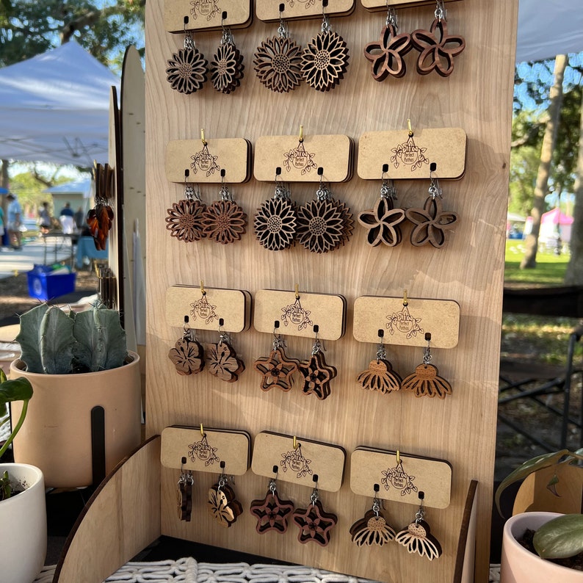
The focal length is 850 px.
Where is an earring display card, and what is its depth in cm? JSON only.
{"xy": [413, 154], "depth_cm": 68.6}
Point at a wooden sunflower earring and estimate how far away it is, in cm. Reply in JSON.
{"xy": [279, 60], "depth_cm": 72.3}
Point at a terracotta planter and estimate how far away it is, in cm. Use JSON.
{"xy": [72, 421], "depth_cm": 76.1}
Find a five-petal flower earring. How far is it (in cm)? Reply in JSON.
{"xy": [431, 217], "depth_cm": 68.4}
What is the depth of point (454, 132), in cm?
67.5
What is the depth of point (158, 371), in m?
0.810
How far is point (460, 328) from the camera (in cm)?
70.4
